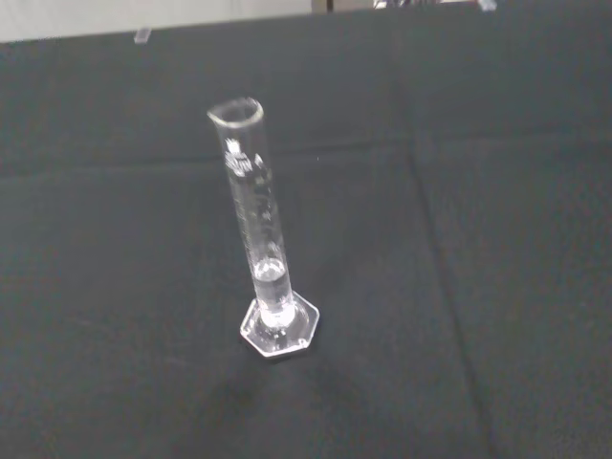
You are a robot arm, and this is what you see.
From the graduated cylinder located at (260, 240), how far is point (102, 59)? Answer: about 55.3 centimeters
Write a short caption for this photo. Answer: A clear graduated cylinder holding some liquid stands on a dark cloth.
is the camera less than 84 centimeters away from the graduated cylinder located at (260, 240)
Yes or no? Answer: yes
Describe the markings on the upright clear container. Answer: White printed markings and graduation lines
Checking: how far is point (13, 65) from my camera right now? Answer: about 81.9 centimeters
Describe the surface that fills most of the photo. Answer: Dark, creased cloth
